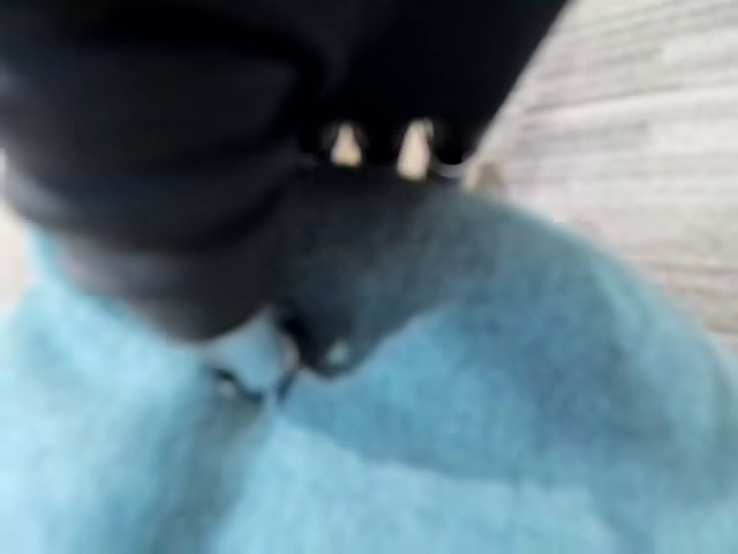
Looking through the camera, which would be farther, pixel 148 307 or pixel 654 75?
pixel 654 75

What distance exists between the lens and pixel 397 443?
89mm

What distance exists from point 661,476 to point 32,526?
0.459 ft

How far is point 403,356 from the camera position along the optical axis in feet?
0.296

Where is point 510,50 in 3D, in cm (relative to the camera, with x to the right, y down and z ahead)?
(2.6, -4.0, 6.0)

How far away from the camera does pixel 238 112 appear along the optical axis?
0.046 m

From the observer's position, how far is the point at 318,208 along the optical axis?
0.289 ft

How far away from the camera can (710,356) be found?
80mm

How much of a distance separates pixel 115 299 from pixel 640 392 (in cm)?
10.9

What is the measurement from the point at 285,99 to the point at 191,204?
0.064ft

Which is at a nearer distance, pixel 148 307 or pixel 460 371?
pixel 148 307

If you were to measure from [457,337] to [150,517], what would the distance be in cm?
8.3

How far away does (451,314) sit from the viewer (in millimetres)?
90

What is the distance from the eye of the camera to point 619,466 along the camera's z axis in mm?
80

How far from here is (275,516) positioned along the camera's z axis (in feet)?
0.278

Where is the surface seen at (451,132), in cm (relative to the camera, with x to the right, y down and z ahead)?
(2.1, -3.5, 7.8)

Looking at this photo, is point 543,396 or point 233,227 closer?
point 233,227
